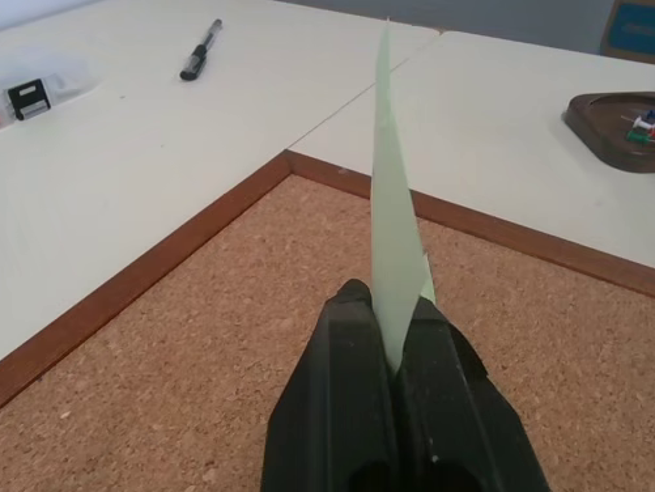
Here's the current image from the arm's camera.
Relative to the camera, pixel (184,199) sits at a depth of 0.287 m.
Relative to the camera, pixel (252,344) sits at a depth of 0.199 m.
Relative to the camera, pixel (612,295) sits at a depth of 0.218 m.
